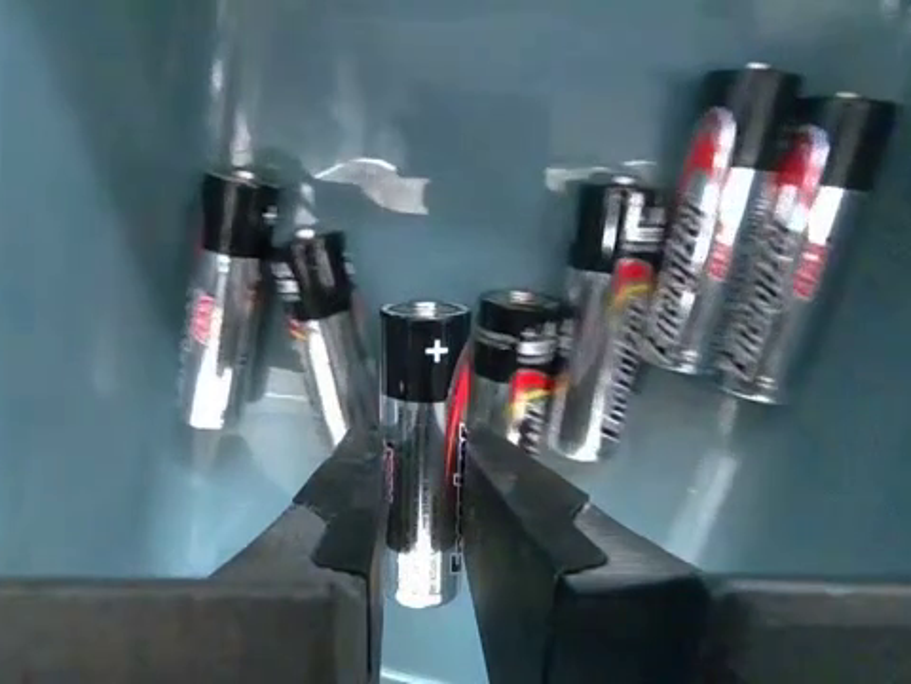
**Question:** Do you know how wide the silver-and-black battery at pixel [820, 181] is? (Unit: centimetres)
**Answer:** The estimated width of the silver-and-black battery at pixel [820, 181] is 1.4 cm.

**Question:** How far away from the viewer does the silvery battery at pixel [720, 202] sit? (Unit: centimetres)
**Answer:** From where the picture was taken, the silvery battery at pixel [720, 202] is about 9.8 cm away.

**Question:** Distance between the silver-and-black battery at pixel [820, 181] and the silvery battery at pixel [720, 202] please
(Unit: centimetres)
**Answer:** The 3D distance between the silver-and-black battery at pixel [820, 181] and the silvery battery at pixel [720, 202] comes to 1.4 cm.

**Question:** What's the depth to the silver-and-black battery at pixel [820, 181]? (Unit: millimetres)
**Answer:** In this image, the depth of the silver-and-black battery at pixel [820, 181] is roughly 93 mm.

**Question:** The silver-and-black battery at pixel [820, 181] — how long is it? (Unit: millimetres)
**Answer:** Physically, the silver-and-black battery at pixel [820, 181] is about 49 mm in length.

